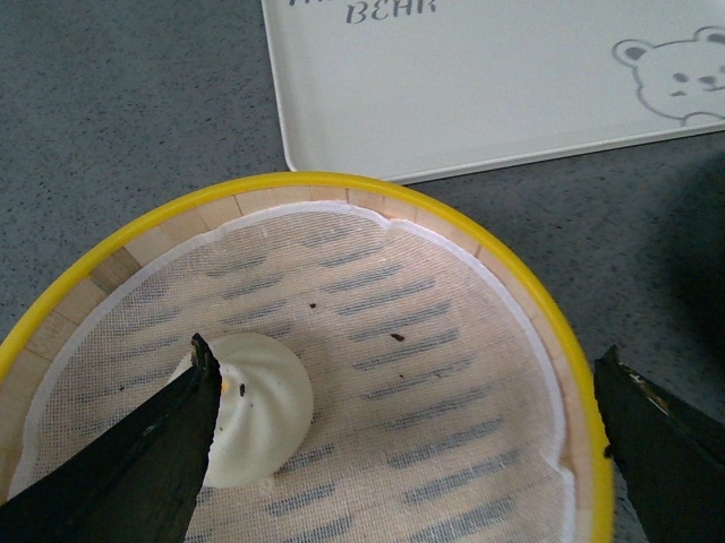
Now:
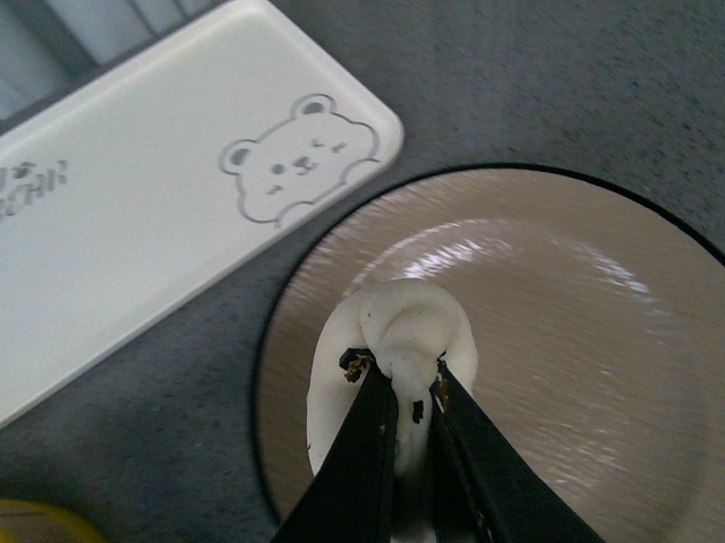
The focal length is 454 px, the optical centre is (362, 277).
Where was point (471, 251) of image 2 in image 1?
out of view
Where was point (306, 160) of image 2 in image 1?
[712, 80]
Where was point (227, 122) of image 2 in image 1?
[617, 20]
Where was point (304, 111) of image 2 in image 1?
[708, 38]
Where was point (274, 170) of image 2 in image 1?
[676, 77]
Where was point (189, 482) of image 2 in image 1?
[581, 308]
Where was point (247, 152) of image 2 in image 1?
[643, 52]
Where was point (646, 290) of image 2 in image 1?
out of view
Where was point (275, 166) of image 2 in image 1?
[677, 74]
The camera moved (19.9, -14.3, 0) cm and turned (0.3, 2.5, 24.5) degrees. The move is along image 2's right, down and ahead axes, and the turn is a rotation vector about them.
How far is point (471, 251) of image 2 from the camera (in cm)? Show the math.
Same point in image 1: out of view, so can't triangulate
Depth ≈ 24.2 cm
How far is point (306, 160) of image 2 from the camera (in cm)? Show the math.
Same point in image 1: (712, 80)
Lens distortion: small
With the camera's turn undone = (712, 80) rotated by (-0.3, -2.5, -24.5) degrees = (573, -31)
Shift in x = 573 - 306 = 267 px
Pixels from centre = 573 - 362 = 211 px
Depth = (focal length · move right - pixels from centre · move ahead) / shift = (454 · 19.9 - 211 · 0) / 267 = (9034.6 - 0) / 267 = 9034.6 / 267 = 33.8 cm
